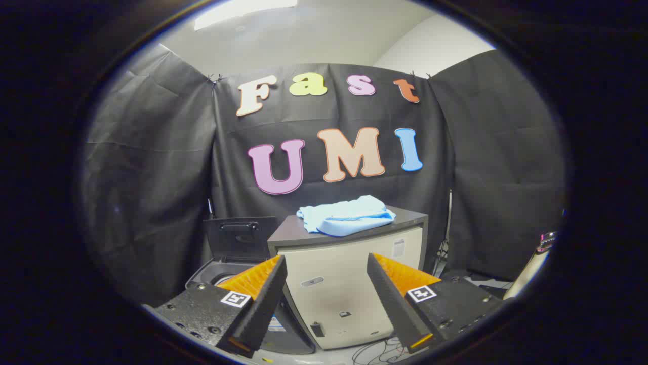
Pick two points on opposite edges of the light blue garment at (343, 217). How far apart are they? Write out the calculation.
True span ≈ 20.8 cm
Edges: (304, 225), (387, 209)
Apparent span = √((387 − 304)² + (225 − 209)²) = 85 px
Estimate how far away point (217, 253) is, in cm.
55.5
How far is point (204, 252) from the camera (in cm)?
59.6
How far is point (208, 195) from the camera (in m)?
0.744
